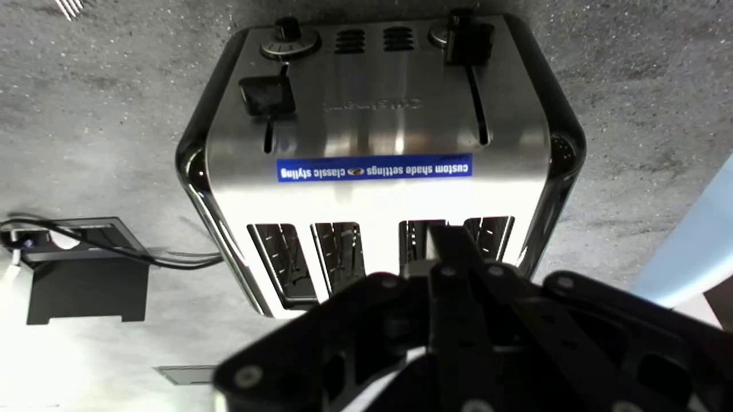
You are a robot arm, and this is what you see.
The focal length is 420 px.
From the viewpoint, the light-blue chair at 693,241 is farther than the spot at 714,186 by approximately 9.5 centimetres.
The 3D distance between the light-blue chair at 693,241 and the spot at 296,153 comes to 66.5 centimetres.
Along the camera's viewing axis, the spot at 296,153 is 26.9 centimetres out.
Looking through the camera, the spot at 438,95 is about 28.7 centimetres away.
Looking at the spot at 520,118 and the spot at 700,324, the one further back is the spot at 520,118.
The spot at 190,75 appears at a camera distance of 42.2 centimetres.
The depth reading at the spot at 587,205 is 57.3 centimetres.
